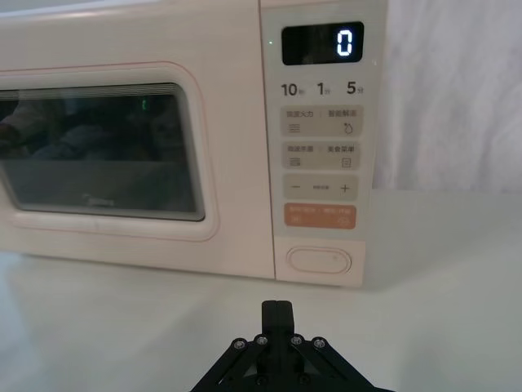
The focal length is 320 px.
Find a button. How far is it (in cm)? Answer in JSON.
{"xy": [318, 260], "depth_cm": 28.9}
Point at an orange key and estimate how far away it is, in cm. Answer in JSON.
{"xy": [320, 216], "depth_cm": 26.8}
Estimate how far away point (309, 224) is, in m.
0.274
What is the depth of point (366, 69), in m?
0.209
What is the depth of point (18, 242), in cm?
37.1
